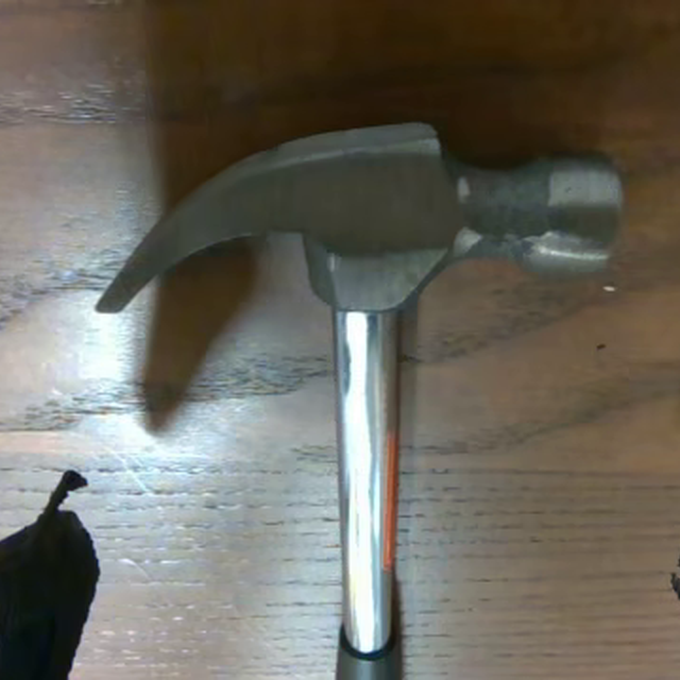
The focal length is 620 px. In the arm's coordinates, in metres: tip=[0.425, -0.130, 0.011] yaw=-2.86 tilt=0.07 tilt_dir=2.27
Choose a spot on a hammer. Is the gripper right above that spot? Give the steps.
Hammer: at (397, 210)
Where the gripper would land: (378, 497)
Gap right in the picture ≈ 0.003 m
Gap up in the picture ≈ 0.054 m
Picture right, in the arm's axes = (cos(yaw), sin(yaw)) = (cos(-2.86), sin(-2.86)) = (-0.961, -0.278)
Picture up, in the arm's axes = (-sin(yaw), cos(yaw)) = (0.278, -0.961)
Move = gap right * picture right + gap up * picture up = 0.003 * (-0.961, -0.278) + 0.054 * (0.278, -0.961) = (0.012, -0.053) m
Target = tip + move = (0.425, -0.130) + (0.012, -0.053) = (0.437, -0.183) m
Distance to move = sqrt(0.012^2 + (-0.053)^2) = 0.054 m
Lined up (within 0.02 m)? 0.054 >= 0.02, so no
